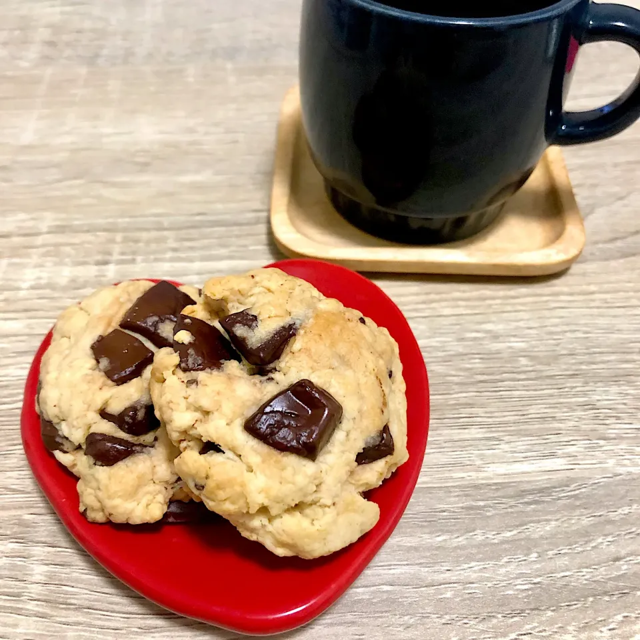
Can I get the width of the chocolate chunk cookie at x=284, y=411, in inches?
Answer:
Measured across, the chocolate chunk cookie at x=284, y=411 comes to 3.2 in.
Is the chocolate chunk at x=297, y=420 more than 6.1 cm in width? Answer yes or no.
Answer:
no
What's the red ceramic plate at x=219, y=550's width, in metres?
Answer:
The true width of the red ceramic plate at x=219, y=550 is 0.110 m.
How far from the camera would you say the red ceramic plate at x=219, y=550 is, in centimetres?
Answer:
Along the camera's viewing axis, the red ceramic plate at x=219, y=550 is 26.9 cm out.
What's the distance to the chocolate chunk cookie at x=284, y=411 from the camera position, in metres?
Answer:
The distance between the lens and the chocolate chunk cookie at x=284, y=411 is 0.255 m.
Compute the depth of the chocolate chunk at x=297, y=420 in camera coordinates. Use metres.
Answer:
Measured from the camera, the chocolate chunk at x=297, y=420 is 0.255 m away.
